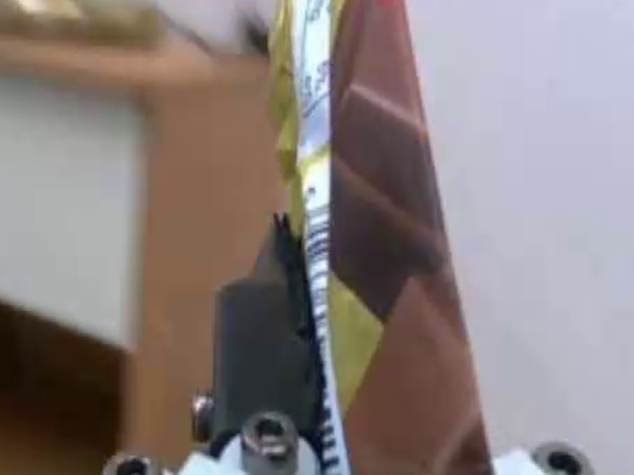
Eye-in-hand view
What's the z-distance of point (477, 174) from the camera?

0.820 metres.

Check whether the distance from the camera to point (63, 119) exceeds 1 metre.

No.

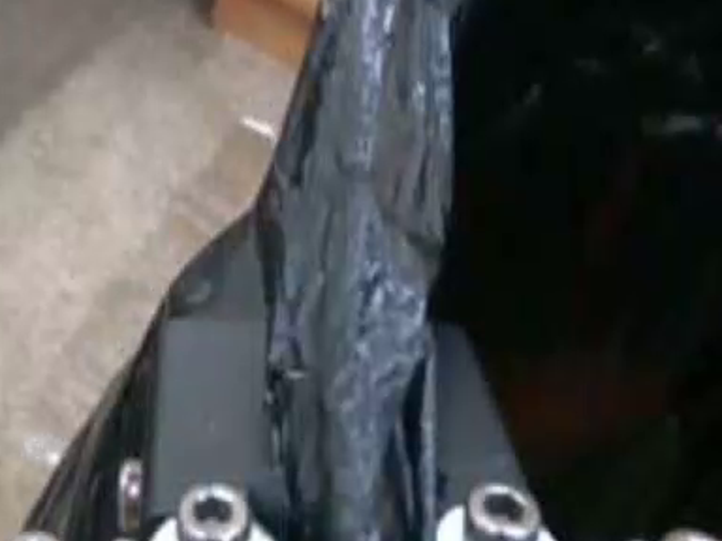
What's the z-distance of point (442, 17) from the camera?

0.123 metres.

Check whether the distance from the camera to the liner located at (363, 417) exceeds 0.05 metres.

Yes.

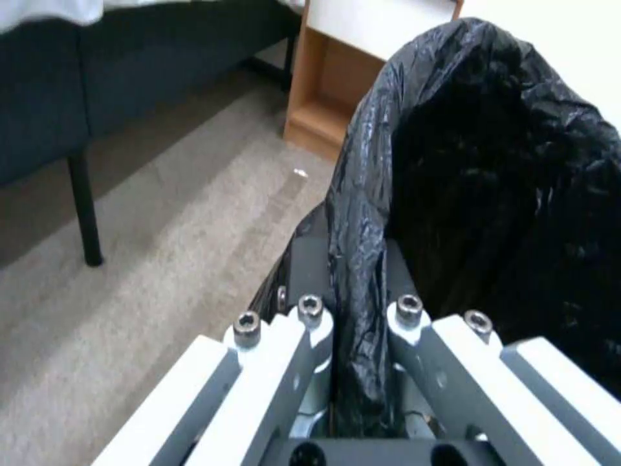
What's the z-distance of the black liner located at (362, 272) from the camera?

0.097 metres.

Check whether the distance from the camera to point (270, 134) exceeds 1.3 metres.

No.

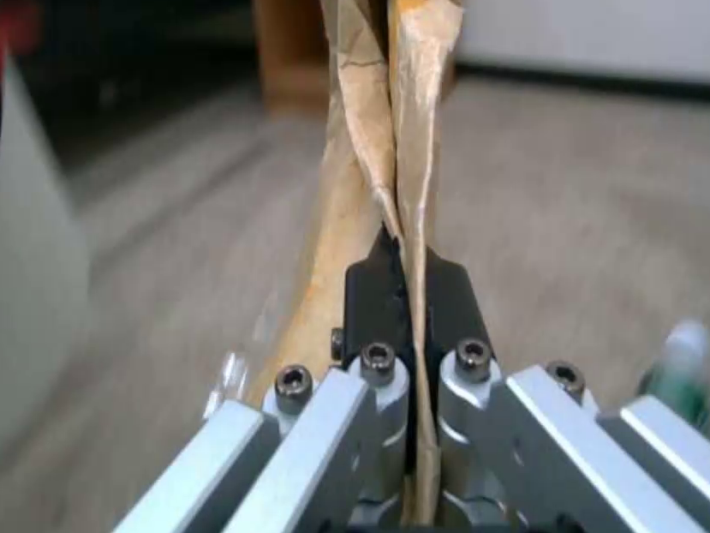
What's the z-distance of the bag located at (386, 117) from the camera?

0.145 metres.

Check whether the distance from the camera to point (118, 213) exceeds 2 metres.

No.

